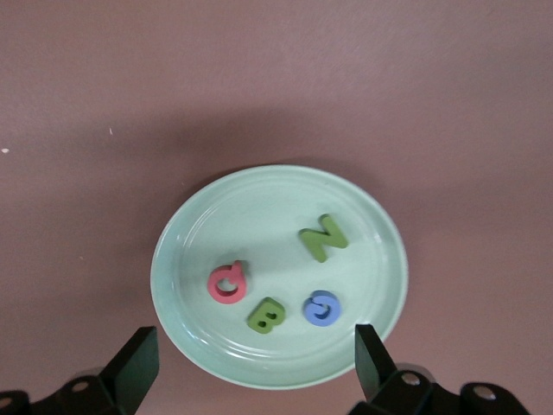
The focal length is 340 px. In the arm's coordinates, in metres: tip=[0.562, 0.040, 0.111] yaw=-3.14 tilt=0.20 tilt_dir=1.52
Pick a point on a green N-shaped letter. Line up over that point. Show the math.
Green N-shaped letter: pixel (333, 237)
Going straight down, the gripper lands at: (264, 240)
Gap right in the image ≈ 0.054 m
Gap up in the image ≈ 0.005 m
Image right, in the arm's axes = (cos(yaw), sin(yaw)) = (cos(-3.14), sin(-3.14)) = (-1.000, -0.002)
Image up, in the arm's axes = (-sin(yaw), cos(yaw)) = (0.002, -1.000)
Move = gap right × image right + gap up × image up = 0.054 × (-1.000, -0.002) + 0.005 × (0.002, -1.000) = (-0.054, -0.005) m
New position = tip + move = (0.562, 0.040) + (-0.054, -0.005) = (0.508, 0.035) m
Length of the move = √((-0.054)² + (-0.005)²) = 0.054 m
Lined up before the move (within 0.02 m)? 0.054 ≥ 0.02, so no
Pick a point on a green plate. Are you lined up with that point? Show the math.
Green plate: pixel (246, 218)
Going straight down, the gripper lands at: (264, 240)
Gap right in the image ≈ -0.013 m
Gap up in the image ≈ 0.020 m
Image right, in the arm's axes = (cos(yaw), sin(yaw)) = (cos(-3.14), sin(-3.14)) = (-1.000, -0.002)
Image up, in the arm's axes = (-sin(yaw), cos(yaw)) = (0.002, -1.000)
Move = gap right × image right + gap up × image up = -0.013 × (-1.000, -0.002) + 0.020 × (0.002, -1.000) = (0.013, -0.020) m
New position = tip + move = (0.562, 0.040) + (0.013, -0.020) = (0.575, 0.020) m
Length of the move = √(0.013² + (-0.020)²) = 0.024 m
Lined up (within 0.02 m)? 0.024 ≥ 0.02, so no
